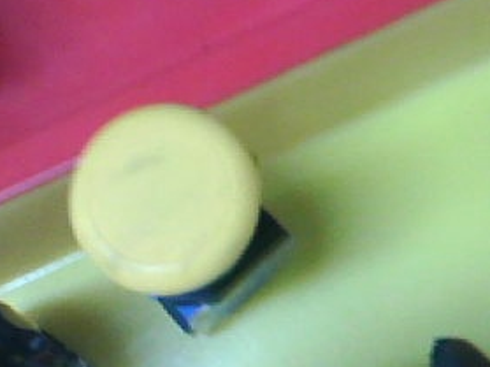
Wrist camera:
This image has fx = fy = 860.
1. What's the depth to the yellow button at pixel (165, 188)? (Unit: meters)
~0.171 m
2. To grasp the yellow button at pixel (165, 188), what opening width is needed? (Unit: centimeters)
~3.8 cm
